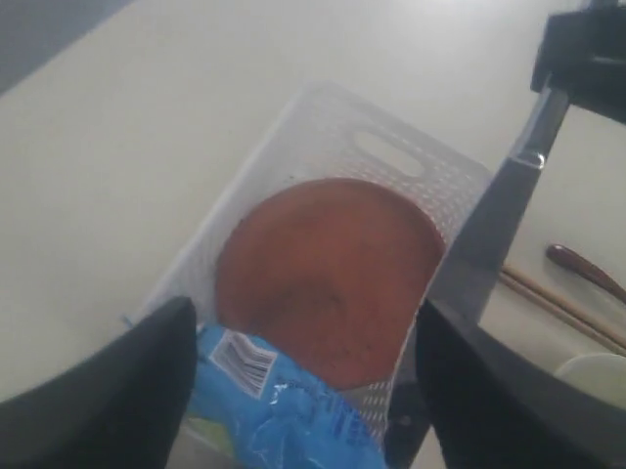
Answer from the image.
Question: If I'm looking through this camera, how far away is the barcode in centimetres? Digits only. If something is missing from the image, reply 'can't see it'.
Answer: 21.4

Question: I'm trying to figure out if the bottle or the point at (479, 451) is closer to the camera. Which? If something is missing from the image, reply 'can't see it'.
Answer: can't see it

